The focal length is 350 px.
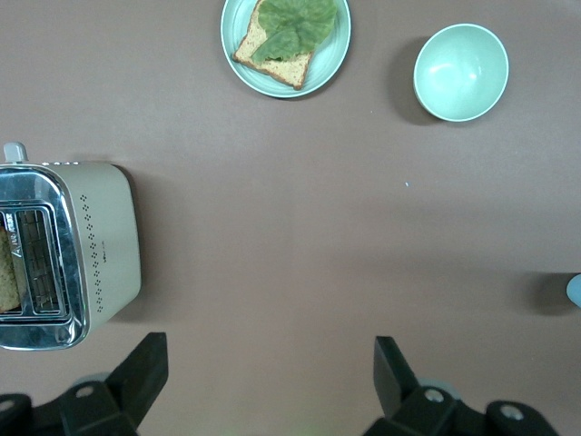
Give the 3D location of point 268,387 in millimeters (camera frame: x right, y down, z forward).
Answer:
(-48, 314, 664)

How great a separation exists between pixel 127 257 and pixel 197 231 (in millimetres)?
119

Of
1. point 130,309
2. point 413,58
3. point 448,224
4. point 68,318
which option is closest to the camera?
point 68,318

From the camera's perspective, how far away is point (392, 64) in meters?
0.556

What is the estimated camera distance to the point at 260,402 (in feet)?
2.201

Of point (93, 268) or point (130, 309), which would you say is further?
point (130, 309)

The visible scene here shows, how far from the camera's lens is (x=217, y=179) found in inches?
23.58

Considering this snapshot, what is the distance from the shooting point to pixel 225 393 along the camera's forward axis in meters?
0.670

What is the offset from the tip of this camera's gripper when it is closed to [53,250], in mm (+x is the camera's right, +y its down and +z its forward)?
(-302, -25, 289)

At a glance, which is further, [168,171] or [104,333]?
[104,333]

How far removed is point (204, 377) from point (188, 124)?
0.464 meters

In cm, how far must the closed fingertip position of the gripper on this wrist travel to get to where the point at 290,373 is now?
54.1

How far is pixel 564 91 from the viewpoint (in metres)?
0.554

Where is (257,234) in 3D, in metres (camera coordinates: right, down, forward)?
(-0.063, 0.022, 0.613)

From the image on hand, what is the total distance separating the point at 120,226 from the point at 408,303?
0.503m

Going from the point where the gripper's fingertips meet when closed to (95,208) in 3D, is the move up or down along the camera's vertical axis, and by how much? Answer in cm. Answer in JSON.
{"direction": "up", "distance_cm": 8.1}

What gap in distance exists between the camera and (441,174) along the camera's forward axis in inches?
22.97

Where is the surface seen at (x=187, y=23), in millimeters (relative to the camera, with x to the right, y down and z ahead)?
(-169, -317, 557)

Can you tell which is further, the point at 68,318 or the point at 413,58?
the point at 413,58

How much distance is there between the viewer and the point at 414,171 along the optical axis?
584 mm

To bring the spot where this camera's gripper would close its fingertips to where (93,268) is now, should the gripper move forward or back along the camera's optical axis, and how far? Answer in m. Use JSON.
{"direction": "forward", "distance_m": 0.318}

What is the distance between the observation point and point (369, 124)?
574mm

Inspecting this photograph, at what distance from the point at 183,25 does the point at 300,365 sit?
0.618 metres

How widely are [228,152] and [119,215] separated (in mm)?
200

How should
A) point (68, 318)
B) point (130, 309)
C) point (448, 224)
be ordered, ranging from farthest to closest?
point (130, 309) → point (448, 224) → point (68, 318)

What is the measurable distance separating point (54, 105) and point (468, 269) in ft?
2.493

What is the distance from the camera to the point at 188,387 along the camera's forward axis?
67.1cm
